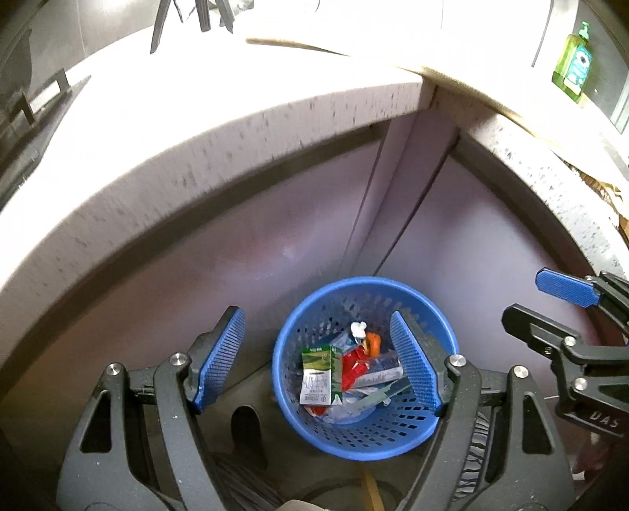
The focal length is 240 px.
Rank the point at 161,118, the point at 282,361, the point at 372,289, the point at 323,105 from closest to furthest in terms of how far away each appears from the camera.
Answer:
the point at 161,118 → the point at 323,105 → the point at 282,361 → the point at 372,289

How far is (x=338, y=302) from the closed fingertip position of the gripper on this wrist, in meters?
0.24

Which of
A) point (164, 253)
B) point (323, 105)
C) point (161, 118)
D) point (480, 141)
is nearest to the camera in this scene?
point (161, 118)

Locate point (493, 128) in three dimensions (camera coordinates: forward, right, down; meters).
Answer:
(0.128, 0.133, -0.090)

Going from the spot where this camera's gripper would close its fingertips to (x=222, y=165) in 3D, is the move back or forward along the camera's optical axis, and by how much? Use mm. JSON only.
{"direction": "back", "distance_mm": 42}

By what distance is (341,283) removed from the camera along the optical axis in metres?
0.34

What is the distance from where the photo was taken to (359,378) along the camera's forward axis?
15.56 inches

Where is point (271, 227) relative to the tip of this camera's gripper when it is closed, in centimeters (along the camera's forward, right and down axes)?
(5.1, -3.4, -5.1)

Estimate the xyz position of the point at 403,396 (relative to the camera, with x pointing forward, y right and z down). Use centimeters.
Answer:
(36.0, 16.0, 27.0)

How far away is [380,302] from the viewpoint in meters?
0.37

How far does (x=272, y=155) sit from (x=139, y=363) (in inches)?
8.91

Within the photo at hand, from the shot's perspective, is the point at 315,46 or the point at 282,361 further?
the point at 282,361

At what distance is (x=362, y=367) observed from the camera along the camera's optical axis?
0.39 meters

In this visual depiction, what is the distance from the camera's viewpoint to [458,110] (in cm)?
14.4

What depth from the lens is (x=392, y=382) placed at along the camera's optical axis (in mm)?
393

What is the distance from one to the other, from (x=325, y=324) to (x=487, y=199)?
31.5 cm

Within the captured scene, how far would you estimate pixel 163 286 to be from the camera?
0.453 ft

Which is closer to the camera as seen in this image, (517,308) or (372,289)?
(517,308)

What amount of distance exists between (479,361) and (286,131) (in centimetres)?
41.2

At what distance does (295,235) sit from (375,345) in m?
0.30

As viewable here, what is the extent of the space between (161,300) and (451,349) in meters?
0.35

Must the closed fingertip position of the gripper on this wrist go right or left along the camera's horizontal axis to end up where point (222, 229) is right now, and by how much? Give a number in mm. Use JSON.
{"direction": "left", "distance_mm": 59}

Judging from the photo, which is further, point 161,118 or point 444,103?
point 444,103

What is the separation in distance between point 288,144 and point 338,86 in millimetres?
40

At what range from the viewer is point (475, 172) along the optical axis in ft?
0.61

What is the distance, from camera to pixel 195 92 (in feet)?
0.30

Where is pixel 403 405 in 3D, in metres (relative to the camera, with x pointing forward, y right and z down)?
(0.338, 0.154, 0.276)
